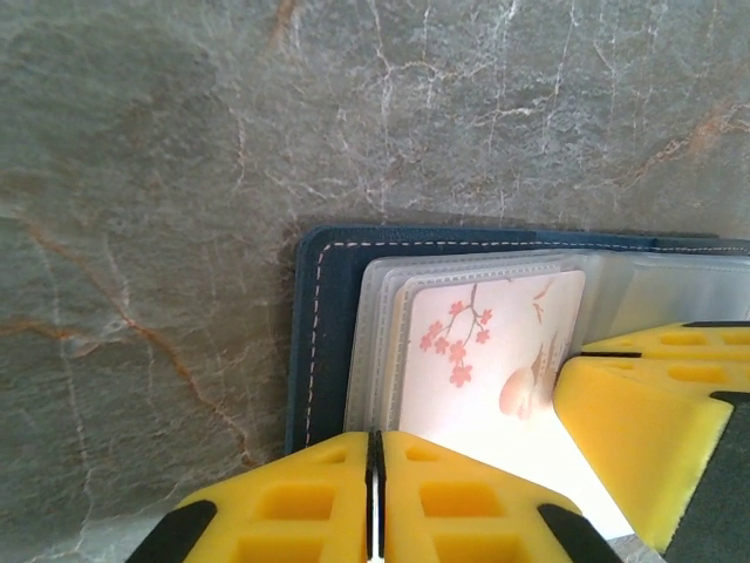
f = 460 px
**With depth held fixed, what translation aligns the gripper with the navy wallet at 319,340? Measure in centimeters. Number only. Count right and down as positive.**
-1.0, -2.5

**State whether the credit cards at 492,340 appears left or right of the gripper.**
right

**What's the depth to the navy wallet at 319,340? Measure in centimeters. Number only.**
8.5

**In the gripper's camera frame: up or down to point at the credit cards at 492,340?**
up

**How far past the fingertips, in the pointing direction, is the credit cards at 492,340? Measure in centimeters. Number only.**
1.5

